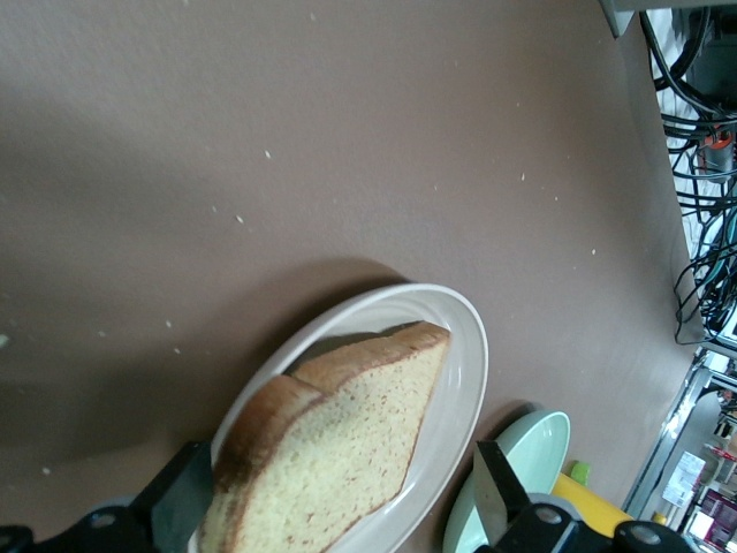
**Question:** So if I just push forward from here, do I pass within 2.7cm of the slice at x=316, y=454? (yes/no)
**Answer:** Yes

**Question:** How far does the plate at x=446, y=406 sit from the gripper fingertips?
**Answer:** 5.8in

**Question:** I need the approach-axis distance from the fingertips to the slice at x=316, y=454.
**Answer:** 0.6in

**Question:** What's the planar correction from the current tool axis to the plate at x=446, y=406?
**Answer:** 2.3in to the right / 1.3in down

